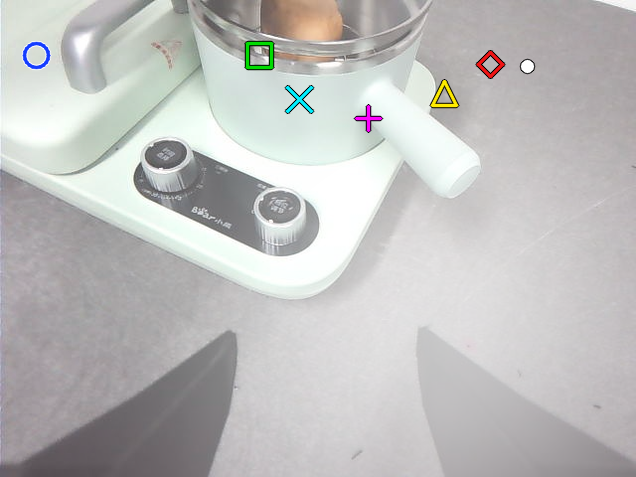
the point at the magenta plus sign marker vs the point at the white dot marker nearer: The point at the magenta plus sign marker.
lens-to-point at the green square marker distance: 0.258 metres.
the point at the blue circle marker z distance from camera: 0.320 metres.
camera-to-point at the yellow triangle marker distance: 0.464 metres.
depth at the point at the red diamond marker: 0.494 metres.
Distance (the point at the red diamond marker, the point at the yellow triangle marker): 0.076 metres.
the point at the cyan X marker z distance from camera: 0.275 metres.
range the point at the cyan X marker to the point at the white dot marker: 0.341 metres.
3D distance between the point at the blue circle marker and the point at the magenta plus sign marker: 0.242 metres.
